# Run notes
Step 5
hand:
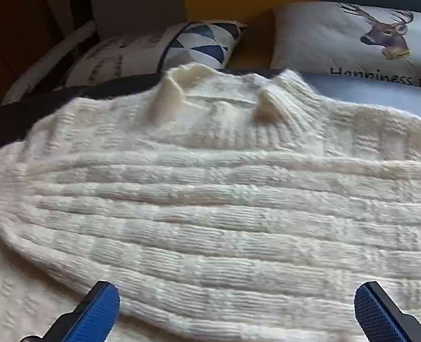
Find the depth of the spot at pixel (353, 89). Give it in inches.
about 10.1 inches

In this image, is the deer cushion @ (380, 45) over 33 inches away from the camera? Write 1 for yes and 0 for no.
0

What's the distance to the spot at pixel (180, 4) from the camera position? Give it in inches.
about 30.2 inches

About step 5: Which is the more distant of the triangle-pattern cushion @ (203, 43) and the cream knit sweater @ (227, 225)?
the triangle-pattern cushion

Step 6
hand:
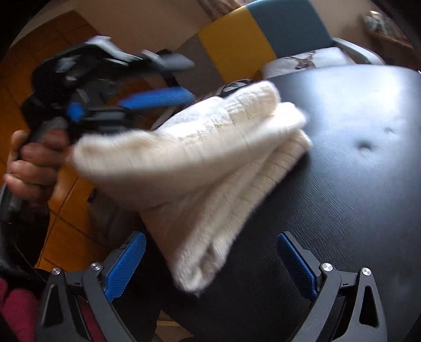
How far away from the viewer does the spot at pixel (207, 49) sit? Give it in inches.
about 34.4 inches

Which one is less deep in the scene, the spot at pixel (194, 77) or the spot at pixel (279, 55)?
the spot at pixel (279, 55)

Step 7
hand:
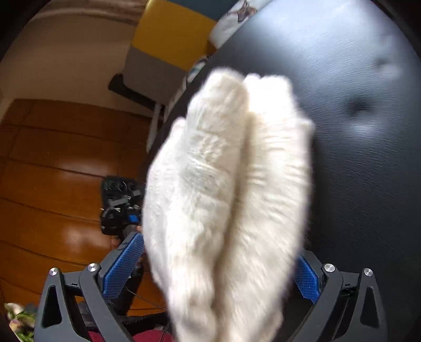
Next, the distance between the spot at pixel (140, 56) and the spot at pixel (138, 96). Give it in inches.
about 16.6 inches

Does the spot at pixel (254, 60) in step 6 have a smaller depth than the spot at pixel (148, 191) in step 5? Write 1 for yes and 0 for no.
0

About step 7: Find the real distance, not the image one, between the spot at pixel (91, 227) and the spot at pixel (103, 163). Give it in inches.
about 24.2 inches

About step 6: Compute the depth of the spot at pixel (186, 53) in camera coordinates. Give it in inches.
about 38.4 inches

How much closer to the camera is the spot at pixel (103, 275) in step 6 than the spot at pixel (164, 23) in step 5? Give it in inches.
30.2 inches

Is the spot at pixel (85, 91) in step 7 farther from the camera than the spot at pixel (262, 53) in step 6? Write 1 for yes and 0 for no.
1

